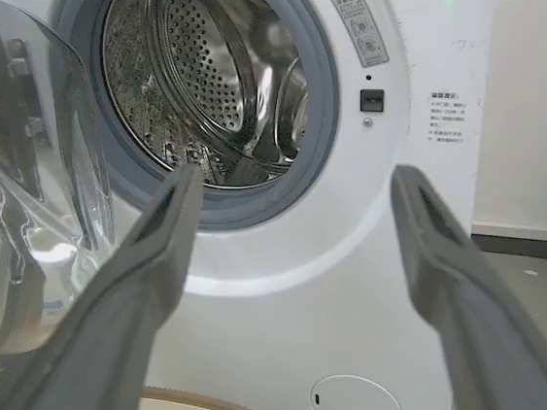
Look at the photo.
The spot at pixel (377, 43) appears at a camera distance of 0.413 metres.
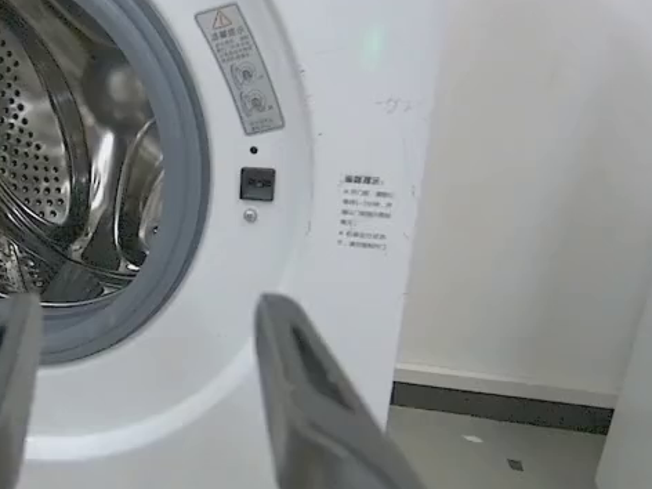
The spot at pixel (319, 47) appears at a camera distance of 0.400 metres.
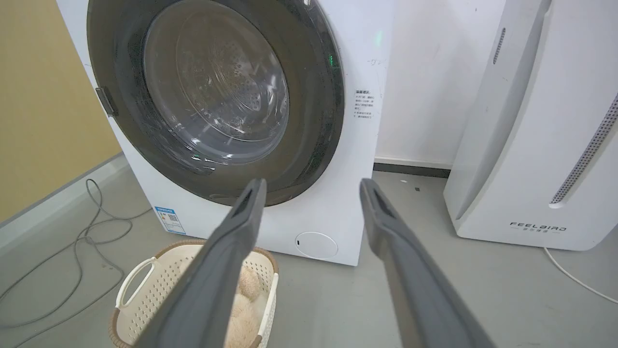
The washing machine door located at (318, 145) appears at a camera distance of 0.409 metres.
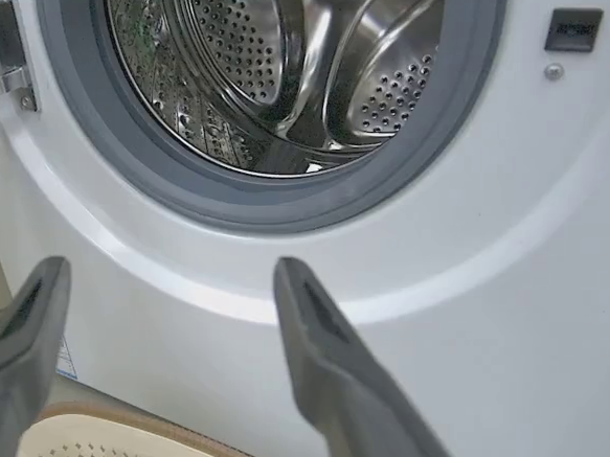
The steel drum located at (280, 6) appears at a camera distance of 0.710 metres.
